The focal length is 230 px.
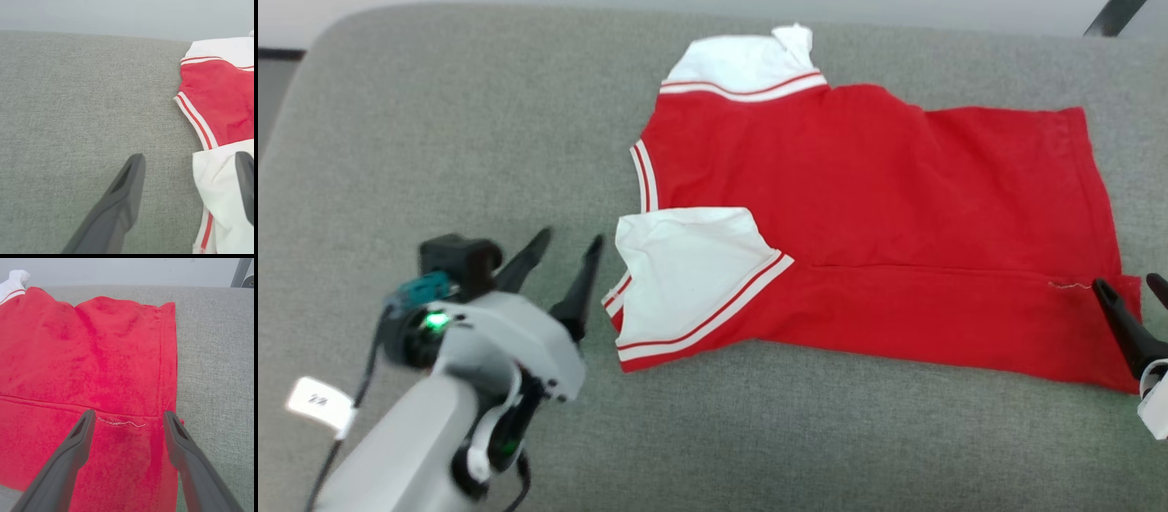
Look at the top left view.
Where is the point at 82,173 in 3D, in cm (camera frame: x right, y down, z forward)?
(-3.4, 3.7, 19.6)

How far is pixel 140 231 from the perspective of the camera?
6.43 inches

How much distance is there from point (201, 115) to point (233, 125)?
32 millimetres

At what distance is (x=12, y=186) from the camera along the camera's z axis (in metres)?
0.196

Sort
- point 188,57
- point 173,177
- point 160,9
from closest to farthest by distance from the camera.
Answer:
point 173,177 < point 188,57 < point 160,9

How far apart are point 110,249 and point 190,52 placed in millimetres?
273

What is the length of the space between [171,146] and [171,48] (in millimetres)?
170

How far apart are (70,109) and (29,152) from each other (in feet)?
0.175

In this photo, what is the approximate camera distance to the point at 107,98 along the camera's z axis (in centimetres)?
24.7

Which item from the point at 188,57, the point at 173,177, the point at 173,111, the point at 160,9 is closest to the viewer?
the point at 173,177

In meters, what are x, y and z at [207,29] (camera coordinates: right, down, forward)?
(0.182, -0.228, 0.509)

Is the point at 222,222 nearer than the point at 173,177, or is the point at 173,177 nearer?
the point at 222,222

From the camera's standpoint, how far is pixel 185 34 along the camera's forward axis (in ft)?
1.724

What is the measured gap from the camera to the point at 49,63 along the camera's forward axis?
29.3 centimetres

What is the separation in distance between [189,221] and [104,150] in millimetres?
92

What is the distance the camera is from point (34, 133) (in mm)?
225

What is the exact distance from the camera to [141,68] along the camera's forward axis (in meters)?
0.281

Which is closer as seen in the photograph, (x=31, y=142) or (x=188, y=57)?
(x=31, y=142)

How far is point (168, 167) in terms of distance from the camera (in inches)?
7.50

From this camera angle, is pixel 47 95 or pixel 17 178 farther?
pixel 47 95

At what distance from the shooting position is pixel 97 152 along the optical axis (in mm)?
207

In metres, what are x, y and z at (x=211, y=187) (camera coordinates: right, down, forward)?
(0.059, 0.043, 0.153)

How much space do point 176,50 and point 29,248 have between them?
0.871ft
